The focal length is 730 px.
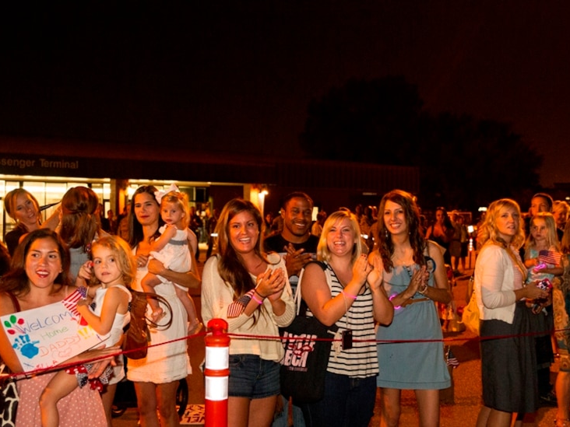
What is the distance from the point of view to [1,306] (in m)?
3.85

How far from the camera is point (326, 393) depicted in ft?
14.9

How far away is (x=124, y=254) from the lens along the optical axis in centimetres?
446

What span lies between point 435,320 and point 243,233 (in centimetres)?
164

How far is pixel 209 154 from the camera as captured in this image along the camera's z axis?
35270 mm

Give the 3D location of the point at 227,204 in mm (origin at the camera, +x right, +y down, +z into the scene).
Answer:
(-372, -56, 4722)

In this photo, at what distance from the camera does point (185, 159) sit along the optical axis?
1181 inches

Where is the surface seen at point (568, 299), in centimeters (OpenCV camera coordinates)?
(265, 80, 684)

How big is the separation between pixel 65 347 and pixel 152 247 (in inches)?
66.8

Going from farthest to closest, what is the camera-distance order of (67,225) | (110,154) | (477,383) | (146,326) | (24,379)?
(110,154), (477,383), (67,225), (146,326), (24,379)

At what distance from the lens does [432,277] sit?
538 cm

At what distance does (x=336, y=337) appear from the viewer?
14.9 ft

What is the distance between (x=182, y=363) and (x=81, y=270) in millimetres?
1147

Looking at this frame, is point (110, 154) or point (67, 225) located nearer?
point (67, 225)

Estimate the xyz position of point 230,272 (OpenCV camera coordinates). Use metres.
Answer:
(-0.34, 0.37, 4.57)

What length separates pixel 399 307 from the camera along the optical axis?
205 inches

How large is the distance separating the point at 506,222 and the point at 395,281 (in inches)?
39.5

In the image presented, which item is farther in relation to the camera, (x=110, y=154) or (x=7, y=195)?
(x=110, y=154)

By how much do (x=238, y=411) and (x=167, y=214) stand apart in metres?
1.86

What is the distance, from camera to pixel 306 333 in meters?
4.55

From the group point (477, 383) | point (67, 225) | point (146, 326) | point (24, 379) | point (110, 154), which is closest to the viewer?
point (24, 379)

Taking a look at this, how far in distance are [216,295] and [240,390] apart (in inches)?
24.2

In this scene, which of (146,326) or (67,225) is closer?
(146,326)
